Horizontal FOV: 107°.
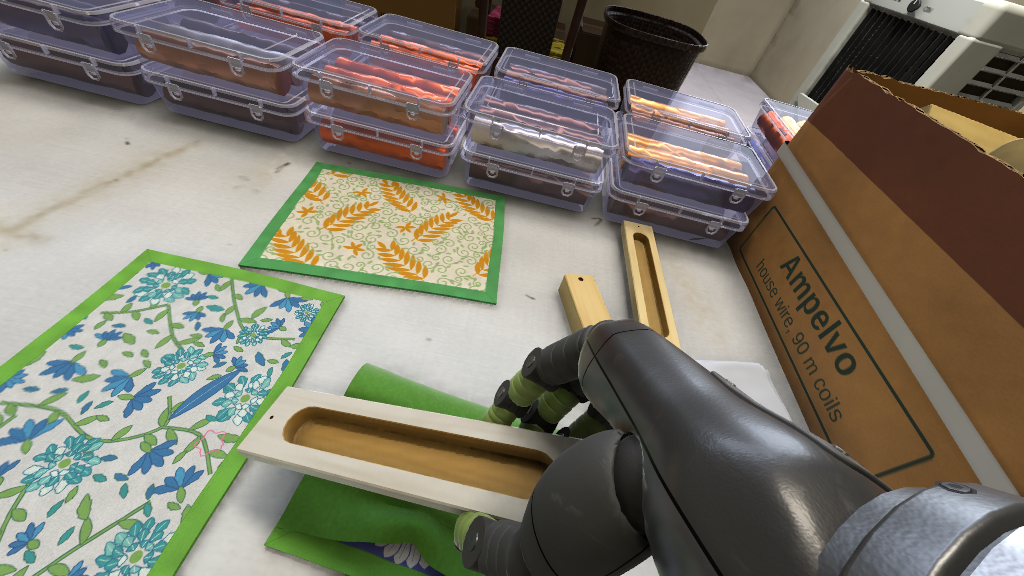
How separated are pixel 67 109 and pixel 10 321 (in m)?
0.316

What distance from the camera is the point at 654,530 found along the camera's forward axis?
7.4 centimetres

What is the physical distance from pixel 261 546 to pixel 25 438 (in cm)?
15.3

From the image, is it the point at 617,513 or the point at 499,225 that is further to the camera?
the point at 499,225

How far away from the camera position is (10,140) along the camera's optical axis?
14.81 inches

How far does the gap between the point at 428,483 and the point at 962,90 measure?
2.307 m

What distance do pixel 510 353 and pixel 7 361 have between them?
32.9cm

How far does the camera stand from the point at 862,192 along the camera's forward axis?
1.074 ft

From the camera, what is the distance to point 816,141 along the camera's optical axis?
0.391 m

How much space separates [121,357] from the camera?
0.258 metres

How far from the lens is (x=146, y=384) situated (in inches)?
9.81

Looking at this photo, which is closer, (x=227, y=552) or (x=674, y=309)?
(x=227, y=552)

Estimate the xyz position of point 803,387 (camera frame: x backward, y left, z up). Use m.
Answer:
(-0.344, -0.264, -0.090)

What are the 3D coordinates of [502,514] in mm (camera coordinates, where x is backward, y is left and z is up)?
(-154, 4, -92)

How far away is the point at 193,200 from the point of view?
0.370 meters

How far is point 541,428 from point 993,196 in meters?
0.320

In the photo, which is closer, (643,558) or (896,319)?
(643,558)

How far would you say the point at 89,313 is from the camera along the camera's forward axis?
0.272m

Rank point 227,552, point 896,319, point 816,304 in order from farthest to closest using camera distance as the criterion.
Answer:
point 816,304 > point 896,319 > point 227,552

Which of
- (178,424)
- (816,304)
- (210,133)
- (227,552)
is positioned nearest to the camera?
(227,552)

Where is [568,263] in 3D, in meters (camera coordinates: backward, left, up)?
(-0.416, -0.062, 0.027)

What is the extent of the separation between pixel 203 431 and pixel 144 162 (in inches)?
12.89

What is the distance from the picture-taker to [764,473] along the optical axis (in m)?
0.065
